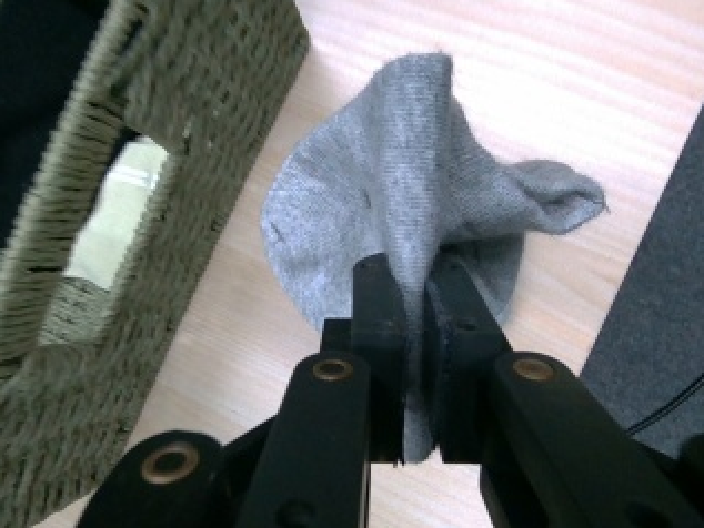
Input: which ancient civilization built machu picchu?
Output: the inca
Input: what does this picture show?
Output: a black gripper holding a soft grey knitted item over a pale wooden surface, next to a woven basket.
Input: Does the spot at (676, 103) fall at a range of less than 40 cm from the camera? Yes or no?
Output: yes
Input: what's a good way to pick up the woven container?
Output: by the handle opening in its side
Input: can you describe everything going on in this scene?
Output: a black two-fingered gripper is pinching a piece of grey knitted fabric, probably a sock, above a light wood surface. a greenish woven basket with a handle opening sits on the left, and there's a dark grey surface with a thin black cable on the right.
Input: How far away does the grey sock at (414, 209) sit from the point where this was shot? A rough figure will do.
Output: ~9 cm
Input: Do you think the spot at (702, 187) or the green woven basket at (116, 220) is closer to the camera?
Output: the green woven basket at (116, 220)
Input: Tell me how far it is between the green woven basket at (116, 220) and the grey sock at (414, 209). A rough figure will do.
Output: ~19 cm
